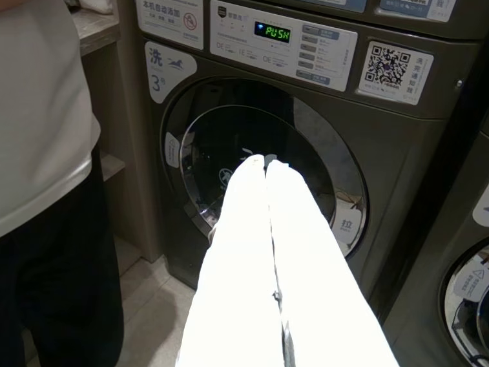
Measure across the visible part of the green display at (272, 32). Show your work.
True span ≈ 6.6 cm
Endpoints: (255, 28), (289, 36)
Span in the image = √((289 − 255)² + (36 − 28)²) = 35 px
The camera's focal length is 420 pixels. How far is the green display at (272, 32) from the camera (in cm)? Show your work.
Depth = focal length × true span ÷ span in the image = 420 × 6.6 ÷ 35 = 79.2 cm
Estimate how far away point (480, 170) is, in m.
0.716
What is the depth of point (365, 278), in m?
1.034
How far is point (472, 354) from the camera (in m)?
0.934
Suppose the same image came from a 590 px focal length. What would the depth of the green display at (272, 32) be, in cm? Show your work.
Depth = focal length × true span ÷ span in the image = 590 × 6.6 ÷ 35 = 111.3 cm
